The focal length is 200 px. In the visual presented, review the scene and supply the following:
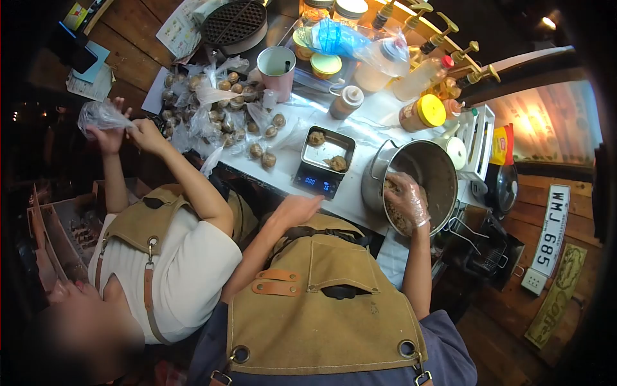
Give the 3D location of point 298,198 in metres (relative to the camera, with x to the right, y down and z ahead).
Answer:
(-0.025, 0.014, 0.512)

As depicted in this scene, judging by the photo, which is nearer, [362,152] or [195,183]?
[195,183]

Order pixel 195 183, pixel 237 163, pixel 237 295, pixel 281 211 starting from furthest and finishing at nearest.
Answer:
pixel 237 163 → pixel 281 211 → pixel 195 183 → pixel 237 295

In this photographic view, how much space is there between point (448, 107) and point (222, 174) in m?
1.400

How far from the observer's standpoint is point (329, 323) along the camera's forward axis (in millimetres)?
197

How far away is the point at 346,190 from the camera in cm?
61.2

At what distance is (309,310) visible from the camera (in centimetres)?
21.6

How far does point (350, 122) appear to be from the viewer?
23.30 inches

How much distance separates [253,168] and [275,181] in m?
0.078

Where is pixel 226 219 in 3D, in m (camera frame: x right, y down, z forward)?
(-0.172, 0.055, 0.391)

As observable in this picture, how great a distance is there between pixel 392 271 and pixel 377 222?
214 millimetres

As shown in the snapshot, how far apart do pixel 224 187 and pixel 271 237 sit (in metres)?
0.229

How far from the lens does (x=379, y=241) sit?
0.630 m

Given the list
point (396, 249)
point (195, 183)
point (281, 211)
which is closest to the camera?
point (195, 183)

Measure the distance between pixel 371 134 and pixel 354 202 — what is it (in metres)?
0.227

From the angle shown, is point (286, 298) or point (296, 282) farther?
point (296, 282)

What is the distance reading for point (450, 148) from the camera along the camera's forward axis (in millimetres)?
469

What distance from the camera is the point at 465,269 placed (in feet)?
1.388

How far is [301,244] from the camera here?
1.153 feet

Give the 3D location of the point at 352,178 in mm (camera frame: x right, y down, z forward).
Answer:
(140, -47, 608)

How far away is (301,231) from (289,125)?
31.0 cm

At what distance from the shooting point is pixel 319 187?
1.908 feet

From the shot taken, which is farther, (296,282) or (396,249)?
(396,249)
